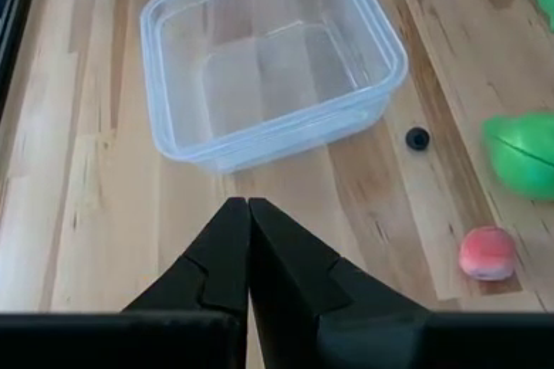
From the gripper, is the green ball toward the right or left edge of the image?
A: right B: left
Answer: A
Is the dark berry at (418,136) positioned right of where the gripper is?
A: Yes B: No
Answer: A
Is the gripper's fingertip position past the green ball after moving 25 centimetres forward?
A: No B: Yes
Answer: B
